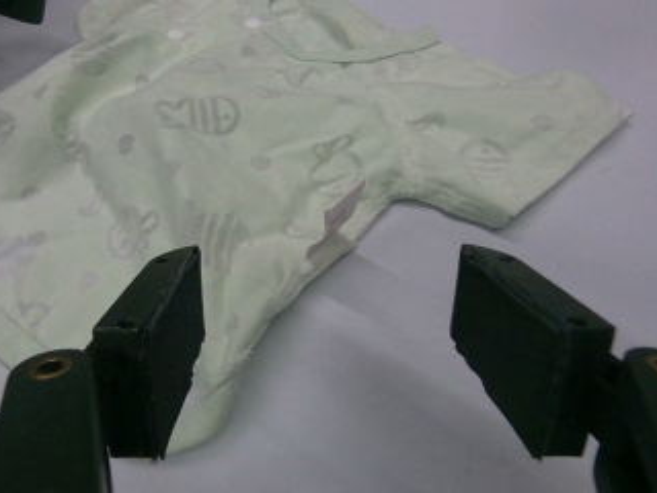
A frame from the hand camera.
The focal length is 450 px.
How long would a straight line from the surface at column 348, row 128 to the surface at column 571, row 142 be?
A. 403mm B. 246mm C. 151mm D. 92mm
D.

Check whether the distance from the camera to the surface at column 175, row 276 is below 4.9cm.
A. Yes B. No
B.

